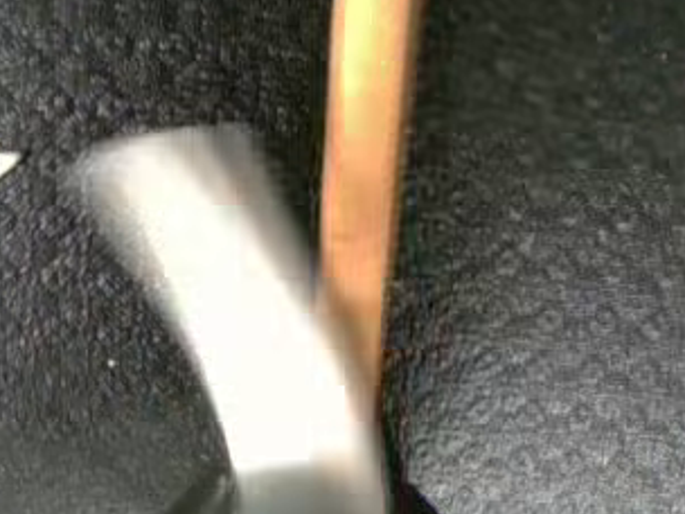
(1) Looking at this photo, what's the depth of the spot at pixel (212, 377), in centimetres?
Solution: 8.5
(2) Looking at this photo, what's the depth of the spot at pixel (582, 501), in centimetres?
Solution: 9.7
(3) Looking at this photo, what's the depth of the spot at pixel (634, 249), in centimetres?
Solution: 8.7
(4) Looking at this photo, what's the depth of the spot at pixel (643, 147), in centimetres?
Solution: 8.3
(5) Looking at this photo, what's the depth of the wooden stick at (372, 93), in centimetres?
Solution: 7.3
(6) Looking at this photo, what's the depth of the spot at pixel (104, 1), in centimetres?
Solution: 7.4
